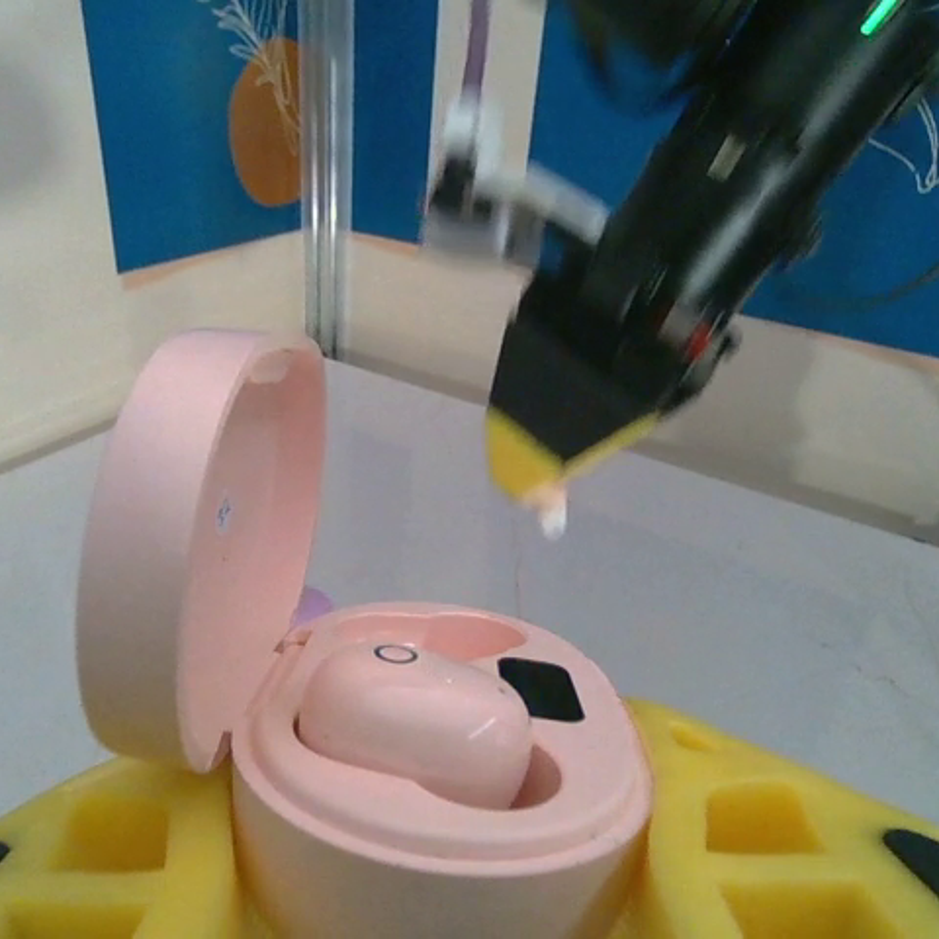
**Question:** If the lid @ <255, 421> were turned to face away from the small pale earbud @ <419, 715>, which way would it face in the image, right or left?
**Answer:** left

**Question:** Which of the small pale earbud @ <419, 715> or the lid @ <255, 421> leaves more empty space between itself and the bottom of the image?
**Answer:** the lid

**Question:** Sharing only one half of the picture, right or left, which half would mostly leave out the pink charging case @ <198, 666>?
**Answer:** right

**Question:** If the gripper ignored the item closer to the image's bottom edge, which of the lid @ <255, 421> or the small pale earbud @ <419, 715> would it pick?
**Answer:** the lid

